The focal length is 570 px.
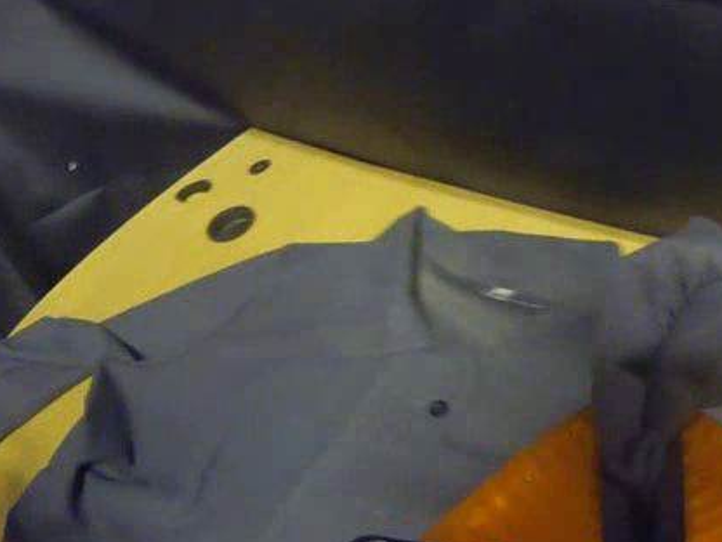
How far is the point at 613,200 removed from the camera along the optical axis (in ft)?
1.116

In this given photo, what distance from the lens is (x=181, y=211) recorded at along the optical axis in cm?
64.3

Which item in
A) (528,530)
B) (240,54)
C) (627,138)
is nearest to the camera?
(528,530)

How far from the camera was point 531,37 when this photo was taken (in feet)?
0.773

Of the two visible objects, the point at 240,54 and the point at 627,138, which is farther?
the point at 240,54

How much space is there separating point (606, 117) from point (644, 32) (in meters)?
0.073

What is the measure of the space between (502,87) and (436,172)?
0.586ft

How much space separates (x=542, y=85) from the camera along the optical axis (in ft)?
0.873

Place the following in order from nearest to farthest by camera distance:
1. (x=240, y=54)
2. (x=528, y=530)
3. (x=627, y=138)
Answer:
(x=528, y=530)
(x=627, y=138)
(x=240, y=54)

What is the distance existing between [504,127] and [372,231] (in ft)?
0.641

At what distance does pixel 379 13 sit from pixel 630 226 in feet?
0.806

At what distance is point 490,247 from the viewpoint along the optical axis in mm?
429

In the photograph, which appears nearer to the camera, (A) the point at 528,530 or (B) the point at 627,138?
(A) the point at 528,530

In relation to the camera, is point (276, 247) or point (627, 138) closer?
point (627, 138)

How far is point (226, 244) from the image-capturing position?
57.2cm

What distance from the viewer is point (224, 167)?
2.199 feet

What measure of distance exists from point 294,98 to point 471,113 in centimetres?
19.6

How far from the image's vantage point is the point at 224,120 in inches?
26.16

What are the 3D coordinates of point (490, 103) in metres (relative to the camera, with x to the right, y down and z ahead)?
(0.074, -0.112, 0.309)

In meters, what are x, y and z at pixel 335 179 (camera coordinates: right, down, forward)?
(-0.027, -0.101, 0.564)

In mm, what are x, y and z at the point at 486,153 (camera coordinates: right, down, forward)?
(88, -94, 377)

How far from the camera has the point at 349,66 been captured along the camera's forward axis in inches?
14.22
